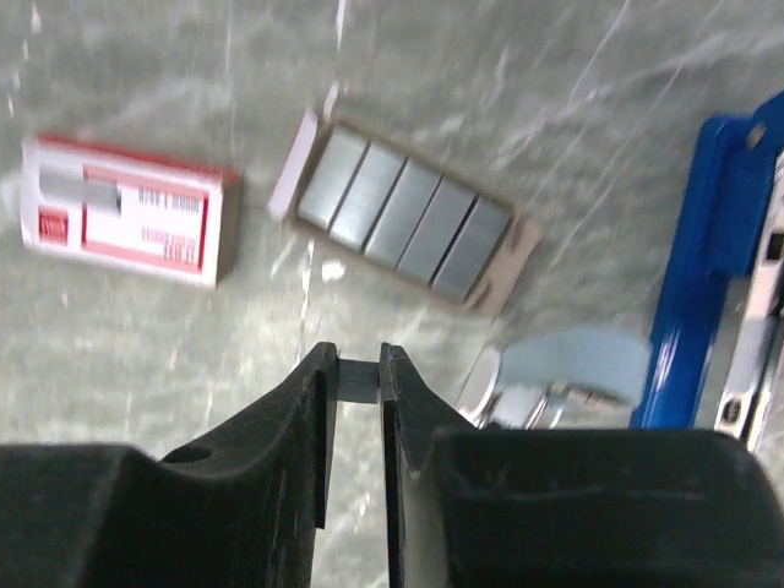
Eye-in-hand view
Can you tell whether the red-and-white box seen at x=124, y=208 is broader than 3 in?
Answer:
nope
The red-and-white box seen at x=124, y=208: how long? Answer in a sentence.
Answer:
Taking its longest dimension, the red-and-white box seen at x=124, y=208 measures about 3 in.
how far away is the red-and-white box seen at x=124, y=208 from the camera in this shot
Answer in a sentence.
Answer:
The red-and-white box seen at x=124, y=208 lies at roughly 7 in from the camera.
